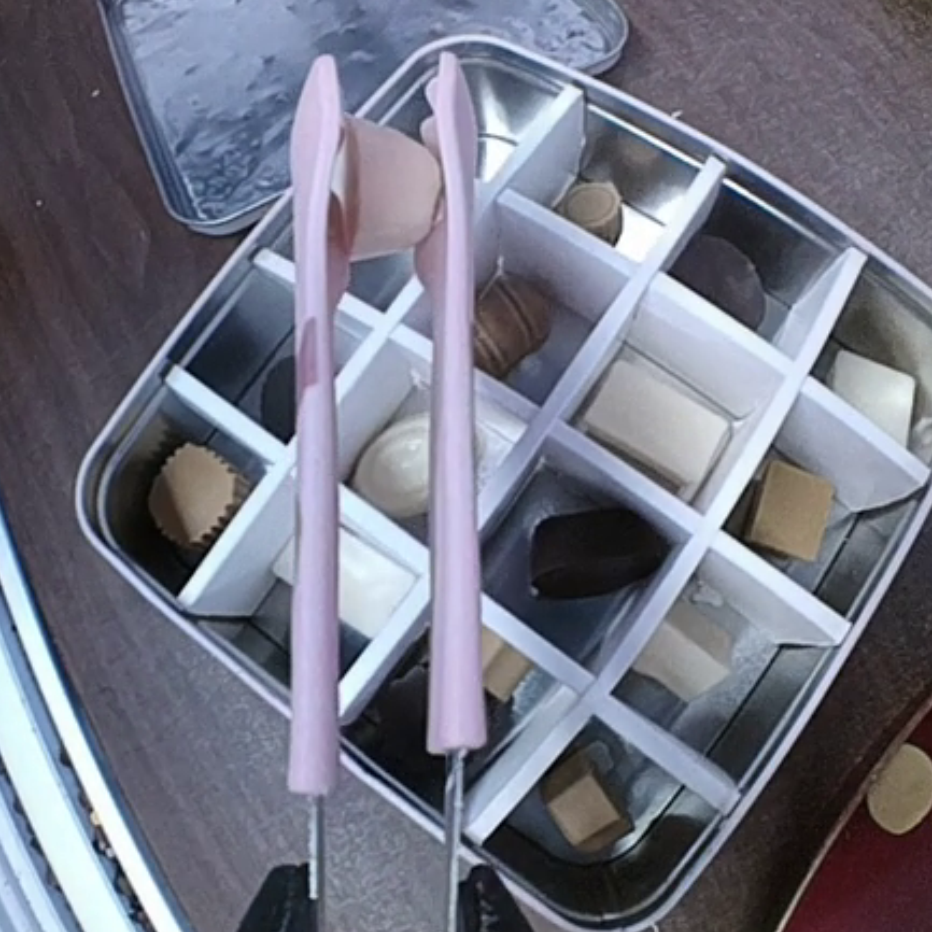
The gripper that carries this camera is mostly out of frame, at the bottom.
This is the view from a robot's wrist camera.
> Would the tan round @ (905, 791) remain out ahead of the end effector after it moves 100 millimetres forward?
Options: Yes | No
No
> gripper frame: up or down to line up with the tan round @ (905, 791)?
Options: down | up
down
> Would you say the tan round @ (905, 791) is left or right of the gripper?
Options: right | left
right
